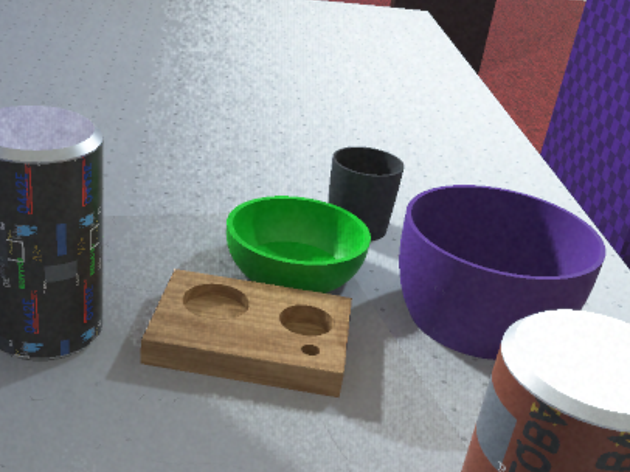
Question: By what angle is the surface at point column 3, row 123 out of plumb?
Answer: 90°.

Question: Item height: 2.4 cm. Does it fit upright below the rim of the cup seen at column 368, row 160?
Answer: Yes.

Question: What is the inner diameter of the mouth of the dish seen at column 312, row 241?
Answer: 8.7 cm.

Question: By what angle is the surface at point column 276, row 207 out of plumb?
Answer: 7°.

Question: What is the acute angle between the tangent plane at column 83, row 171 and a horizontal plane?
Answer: 90°.

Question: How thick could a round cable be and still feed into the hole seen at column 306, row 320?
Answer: 3.2 cm.

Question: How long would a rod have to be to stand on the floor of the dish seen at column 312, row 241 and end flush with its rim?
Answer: 2.8 cm.

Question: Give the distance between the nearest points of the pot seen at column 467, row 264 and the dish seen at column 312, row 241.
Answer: 2.1 cm.

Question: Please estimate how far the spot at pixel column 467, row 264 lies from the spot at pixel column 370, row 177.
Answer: 14.2 cm.

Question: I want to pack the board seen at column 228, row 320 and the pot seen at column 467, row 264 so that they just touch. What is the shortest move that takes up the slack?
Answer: 3.3 cm.

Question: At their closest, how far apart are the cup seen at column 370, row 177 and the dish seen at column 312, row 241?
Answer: 1.4 cm.

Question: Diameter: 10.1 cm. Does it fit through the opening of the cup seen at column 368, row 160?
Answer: No.

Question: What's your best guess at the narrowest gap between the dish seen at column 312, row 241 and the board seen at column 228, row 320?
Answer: 0.7 cm.

